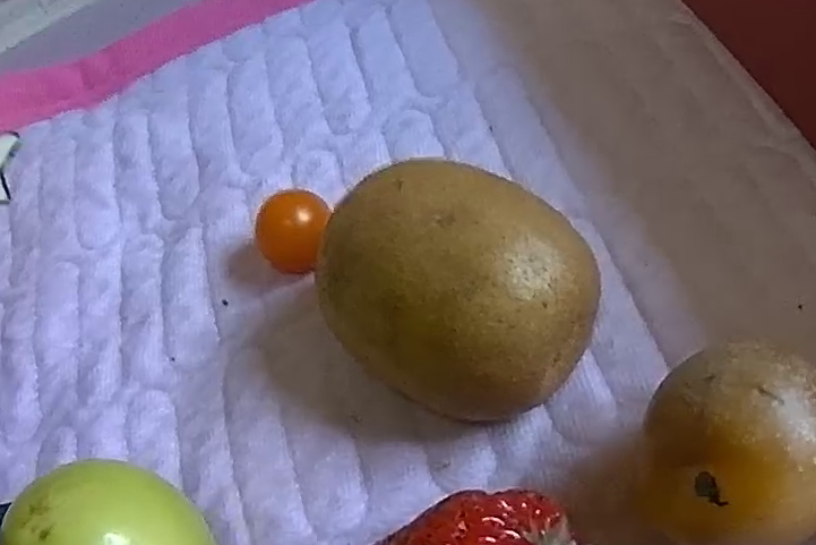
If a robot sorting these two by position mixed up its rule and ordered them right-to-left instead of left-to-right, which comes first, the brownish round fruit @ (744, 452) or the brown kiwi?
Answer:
the brownish round fruit
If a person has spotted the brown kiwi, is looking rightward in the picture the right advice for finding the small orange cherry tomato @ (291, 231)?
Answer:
no
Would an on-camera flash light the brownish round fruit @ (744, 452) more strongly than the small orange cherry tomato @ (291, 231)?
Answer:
yes
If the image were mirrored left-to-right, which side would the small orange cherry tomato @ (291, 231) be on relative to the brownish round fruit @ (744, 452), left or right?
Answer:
right
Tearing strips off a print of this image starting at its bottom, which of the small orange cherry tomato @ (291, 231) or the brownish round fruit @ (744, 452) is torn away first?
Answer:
the brownish round fruit
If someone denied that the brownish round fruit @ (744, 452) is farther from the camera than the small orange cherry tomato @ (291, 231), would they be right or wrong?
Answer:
right
